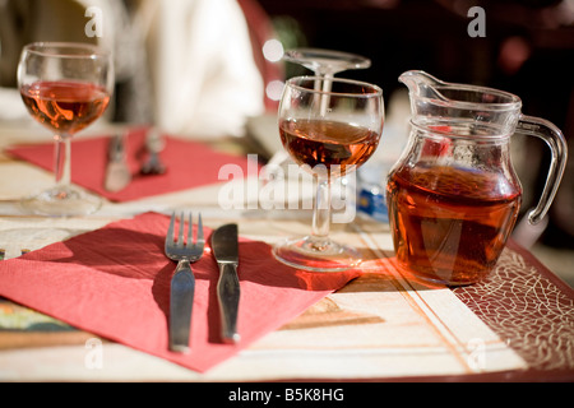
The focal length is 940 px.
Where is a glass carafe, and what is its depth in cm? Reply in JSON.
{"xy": [461, 179], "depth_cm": 62.2}
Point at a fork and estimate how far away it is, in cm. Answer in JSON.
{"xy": [183, 279], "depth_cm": 58.0}
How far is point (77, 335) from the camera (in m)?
0.529
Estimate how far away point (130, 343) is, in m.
0.521
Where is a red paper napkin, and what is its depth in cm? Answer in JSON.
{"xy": [175, 157], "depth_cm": 87.7}
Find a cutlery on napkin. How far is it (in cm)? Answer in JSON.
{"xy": [227, 279], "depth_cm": 59.1}
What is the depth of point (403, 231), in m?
0.632
